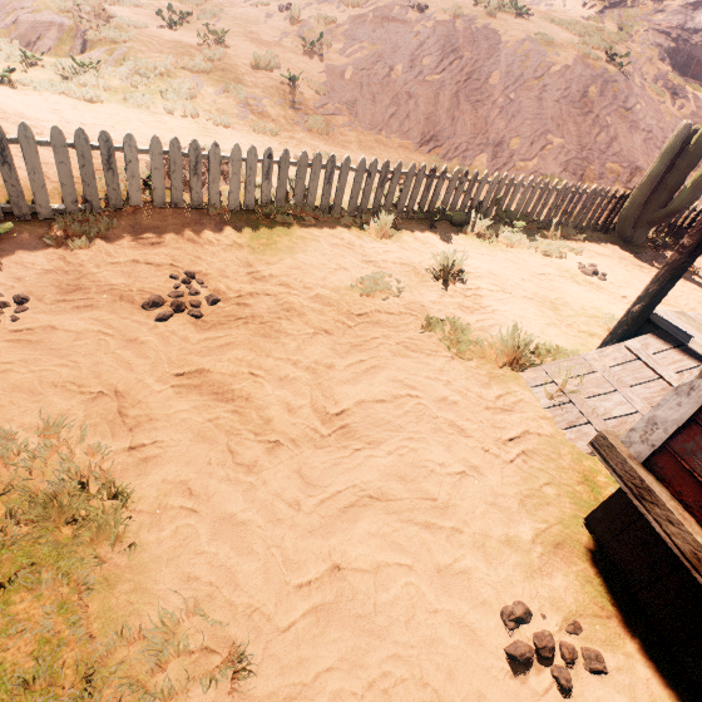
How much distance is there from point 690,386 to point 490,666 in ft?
5.99

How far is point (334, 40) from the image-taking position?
45.3 feet

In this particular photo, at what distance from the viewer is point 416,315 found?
15.3 ft

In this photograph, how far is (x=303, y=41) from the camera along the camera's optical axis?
1349 centimetres

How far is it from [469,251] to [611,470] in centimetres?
505

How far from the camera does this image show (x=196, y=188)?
5.42 metres

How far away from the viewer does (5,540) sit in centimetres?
202

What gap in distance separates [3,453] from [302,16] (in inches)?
684

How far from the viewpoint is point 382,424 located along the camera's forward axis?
3.29m

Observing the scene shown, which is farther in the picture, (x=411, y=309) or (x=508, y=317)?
(x=508, y=317)

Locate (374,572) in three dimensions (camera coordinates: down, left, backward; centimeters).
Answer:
(138, -14, -244)

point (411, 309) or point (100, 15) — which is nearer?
point (411, 309)

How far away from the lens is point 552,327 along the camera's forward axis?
5297mm

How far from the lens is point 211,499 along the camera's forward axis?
2.54 meters

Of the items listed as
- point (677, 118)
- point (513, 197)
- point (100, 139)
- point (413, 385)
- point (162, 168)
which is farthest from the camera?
point (677, 118)

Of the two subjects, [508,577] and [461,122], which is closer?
[508,577]

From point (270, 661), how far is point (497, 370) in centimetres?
320

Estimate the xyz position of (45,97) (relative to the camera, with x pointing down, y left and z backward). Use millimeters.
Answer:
(-5260, 6367, -8311)

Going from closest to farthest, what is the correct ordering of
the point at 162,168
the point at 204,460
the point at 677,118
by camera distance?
the point at 204,460 < the point at 162,168 < the point at 677,118

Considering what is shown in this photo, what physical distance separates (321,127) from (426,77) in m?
4.59

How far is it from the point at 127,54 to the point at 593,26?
18.4 m

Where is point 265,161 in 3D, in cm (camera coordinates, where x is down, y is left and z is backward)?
(-263, 121, -567)

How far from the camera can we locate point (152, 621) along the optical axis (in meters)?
1.86
